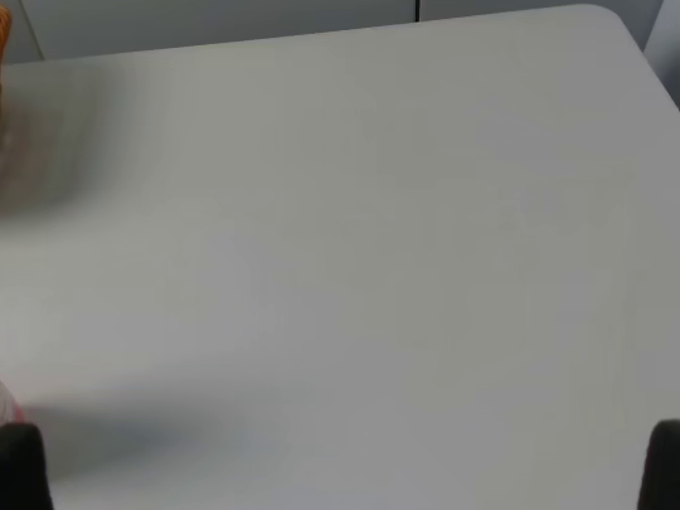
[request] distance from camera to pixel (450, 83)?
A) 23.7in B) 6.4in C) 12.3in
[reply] A
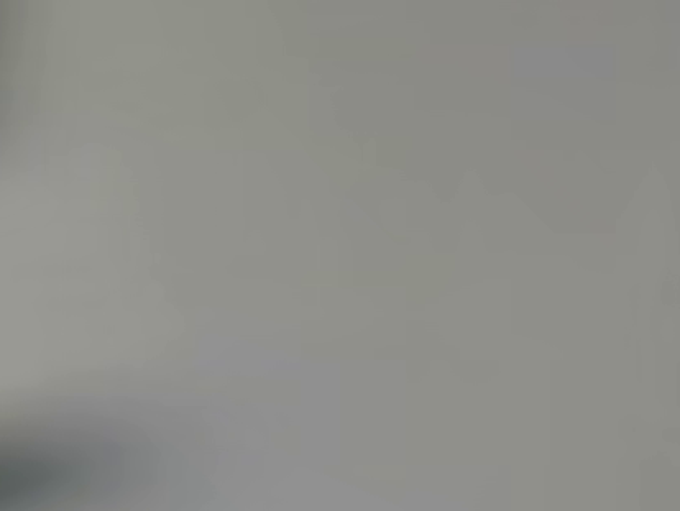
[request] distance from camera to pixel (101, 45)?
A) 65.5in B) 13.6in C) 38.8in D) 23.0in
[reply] D
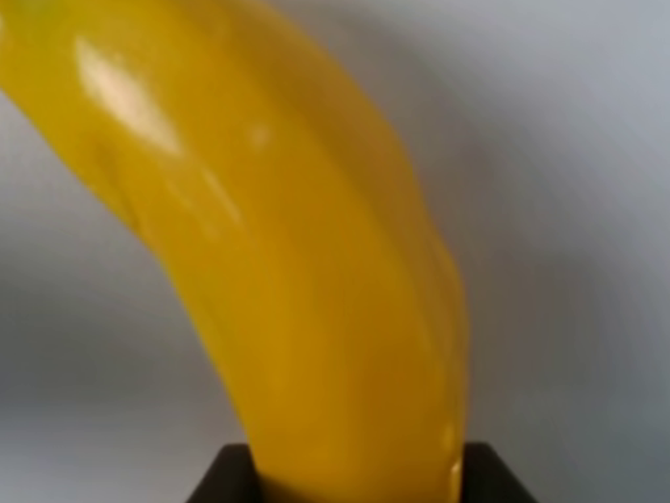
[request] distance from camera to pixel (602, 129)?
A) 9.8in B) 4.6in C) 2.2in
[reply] B
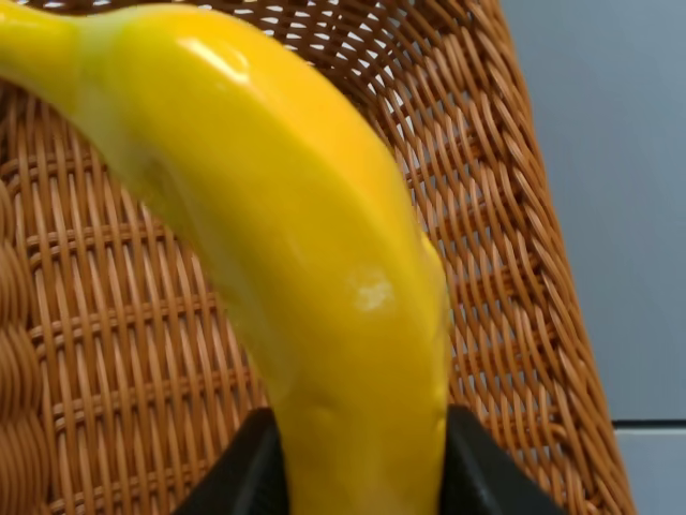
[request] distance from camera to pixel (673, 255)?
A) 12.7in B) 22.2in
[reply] A
